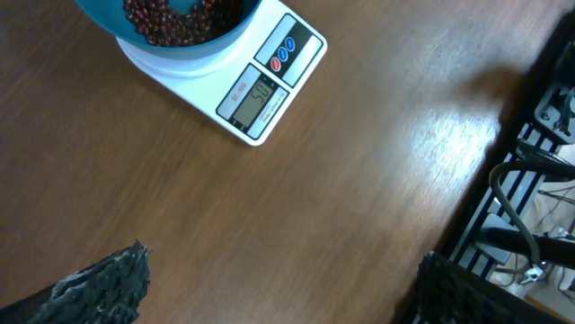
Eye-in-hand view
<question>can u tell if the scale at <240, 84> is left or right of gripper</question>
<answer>left</answer>
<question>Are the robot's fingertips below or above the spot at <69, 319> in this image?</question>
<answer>above</answer>
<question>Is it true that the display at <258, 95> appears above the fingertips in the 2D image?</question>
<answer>yes</answer>
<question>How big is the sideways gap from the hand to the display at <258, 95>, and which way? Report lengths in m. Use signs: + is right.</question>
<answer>-0.033</answer>
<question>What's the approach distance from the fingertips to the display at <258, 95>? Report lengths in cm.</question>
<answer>25.2</answer>
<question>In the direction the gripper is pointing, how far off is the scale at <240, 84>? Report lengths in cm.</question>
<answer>25.3</answer>
